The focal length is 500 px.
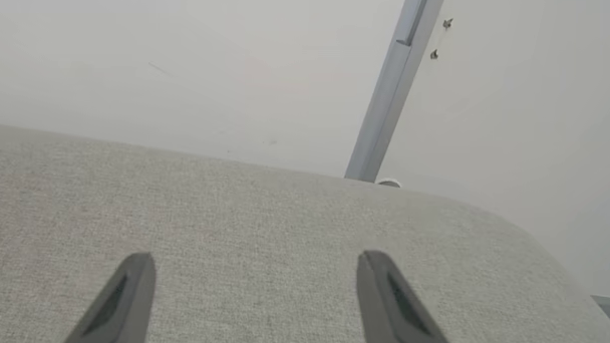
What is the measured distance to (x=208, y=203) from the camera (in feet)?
1.13

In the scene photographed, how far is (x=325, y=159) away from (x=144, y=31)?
0.846 feet

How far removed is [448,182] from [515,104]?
0.434 ft

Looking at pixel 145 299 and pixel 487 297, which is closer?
pixel 145 299

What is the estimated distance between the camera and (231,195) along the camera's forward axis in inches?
14.44

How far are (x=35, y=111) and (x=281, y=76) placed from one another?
273 millimetres

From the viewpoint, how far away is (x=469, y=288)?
1.190ft

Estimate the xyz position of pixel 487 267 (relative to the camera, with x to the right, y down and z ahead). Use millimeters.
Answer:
(141, 75, 406)

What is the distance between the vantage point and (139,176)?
352 mm

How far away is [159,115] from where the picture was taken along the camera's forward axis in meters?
0.54

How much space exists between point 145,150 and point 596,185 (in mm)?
676

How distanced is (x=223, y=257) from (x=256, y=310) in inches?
1.82

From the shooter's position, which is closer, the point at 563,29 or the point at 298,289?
the point at 298,289

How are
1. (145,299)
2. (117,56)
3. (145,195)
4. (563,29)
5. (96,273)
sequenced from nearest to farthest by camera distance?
1. (145,299)
2. (96,273)
3. (145,195)
4. (117,56)
5. (563,29)

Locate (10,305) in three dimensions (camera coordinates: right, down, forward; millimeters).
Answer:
(-136, 62, 213)

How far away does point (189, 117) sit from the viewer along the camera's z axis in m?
0.55

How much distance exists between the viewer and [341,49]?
544 millimetres

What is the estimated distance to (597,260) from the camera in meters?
0.86

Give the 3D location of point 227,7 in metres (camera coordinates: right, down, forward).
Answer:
(-0.079, -0.166, 0.498)

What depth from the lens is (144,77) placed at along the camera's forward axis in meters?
0.52

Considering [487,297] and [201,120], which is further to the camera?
[201,120]

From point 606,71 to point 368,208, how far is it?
44.8 centimetres

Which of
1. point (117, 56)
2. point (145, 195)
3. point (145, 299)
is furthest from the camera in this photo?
point (117, 56)
